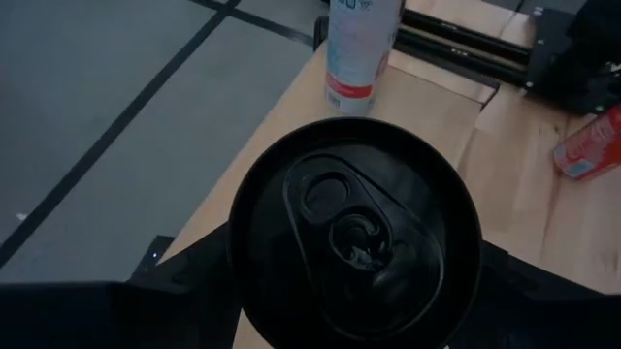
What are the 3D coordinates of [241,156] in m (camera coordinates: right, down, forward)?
(-0.071, -0.021, 0.313)

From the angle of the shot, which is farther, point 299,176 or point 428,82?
point 428,82

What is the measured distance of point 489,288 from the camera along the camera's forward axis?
0.068 m

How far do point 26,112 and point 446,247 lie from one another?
2.039 metres

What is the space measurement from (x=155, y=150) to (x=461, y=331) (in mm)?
1537

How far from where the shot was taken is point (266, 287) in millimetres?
75

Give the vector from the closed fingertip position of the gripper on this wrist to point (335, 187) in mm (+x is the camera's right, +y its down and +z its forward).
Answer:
(-5, -17, -34)

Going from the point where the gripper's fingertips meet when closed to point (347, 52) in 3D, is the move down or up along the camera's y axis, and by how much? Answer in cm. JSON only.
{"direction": "up", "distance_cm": 12.3}

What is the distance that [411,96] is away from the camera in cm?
34.3

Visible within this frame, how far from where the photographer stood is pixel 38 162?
139.1 cm

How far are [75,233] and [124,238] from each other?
21.0 centimetres

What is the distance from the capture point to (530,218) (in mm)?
438

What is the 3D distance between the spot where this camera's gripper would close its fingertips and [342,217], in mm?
38

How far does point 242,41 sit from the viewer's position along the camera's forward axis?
1.694 meters

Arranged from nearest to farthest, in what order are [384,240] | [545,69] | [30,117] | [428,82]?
1. [384,240]
2. [428,82]
3. [545,69]
4. [30,117]

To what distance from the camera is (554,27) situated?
55.8 cm

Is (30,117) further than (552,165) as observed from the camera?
Yes

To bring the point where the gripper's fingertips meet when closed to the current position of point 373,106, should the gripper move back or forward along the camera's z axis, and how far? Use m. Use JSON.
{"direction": "forward", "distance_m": 0.226}

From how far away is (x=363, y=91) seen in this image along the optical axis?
298 millimetres

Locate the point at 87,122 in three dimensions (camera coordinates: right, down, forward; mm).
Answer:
(-1069, -263, 1480)

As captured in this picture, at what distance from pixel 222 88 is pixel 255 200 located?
1606mm

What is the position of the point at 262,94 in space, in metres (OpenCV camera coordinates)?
(-0.245, -0.409, 1.539)

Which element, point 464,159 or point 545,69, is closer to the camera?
point 464,159

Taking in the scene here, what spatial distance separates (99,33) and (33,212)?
3.425 ft

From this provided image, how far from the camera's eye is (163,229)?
1.260 metres

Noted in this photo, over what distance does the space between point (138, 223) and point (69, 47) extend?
1.161m

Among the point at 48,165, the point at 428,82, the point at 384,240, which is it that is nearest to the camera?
the point at 384,240
